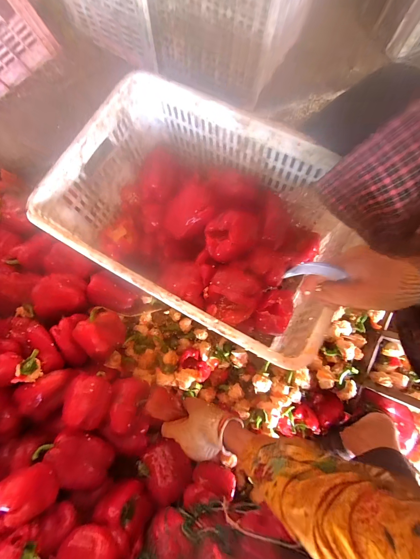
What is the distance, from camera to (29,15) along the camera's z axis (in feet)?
2.110

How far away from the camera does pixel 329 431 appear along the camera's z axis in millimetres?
546

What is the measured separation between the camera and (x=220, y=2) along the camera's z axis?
0.560 m

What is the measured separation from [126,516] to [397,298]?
0.537m

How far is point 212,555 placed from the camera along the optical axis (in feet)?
1.055

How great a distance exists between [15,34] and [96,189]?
521 millimetres

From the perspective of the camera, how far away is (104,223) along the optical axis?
0.620 meters

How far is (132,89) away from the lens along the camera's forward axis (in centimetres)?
51.0

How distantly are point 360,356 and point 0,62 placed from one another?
3.969ft

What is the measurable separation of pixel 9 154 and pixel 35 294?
1.514 ft

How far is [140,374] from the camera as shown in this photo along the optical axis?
1.994ft

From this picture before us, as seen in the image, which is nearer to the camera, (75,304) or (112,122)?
(112,122)

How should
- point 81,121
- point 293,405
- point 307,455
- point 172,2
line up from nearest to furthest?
point 307,455 < point 293,405 < point 172,2 < point 81,121

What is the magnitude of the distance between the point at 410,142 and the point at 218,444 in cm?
50.8

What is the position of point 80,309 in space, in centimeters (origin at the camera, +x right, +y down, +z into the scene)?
(-31.7, 7.4, 62.3)

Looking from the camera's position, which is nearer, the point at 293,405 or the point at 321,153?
the point at 321,153

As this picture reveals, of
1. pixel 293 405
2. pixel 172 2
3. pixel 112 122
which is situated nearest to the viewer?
pixel 112 122

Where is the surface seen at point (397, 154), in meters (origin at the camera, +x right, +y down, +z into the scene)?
(0.221, -0.148, 0.302)

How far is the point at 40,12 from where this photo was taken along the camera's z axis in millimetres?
851

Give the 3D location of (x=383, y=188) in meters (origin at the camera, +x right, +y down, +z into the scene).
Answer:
(0.226, -0.118, 0.332)

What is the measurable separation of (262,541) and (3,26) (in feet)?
3.829

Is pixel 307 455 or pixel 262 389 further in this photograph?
pixel 262 389

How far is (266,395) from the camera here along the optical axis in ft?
1.902
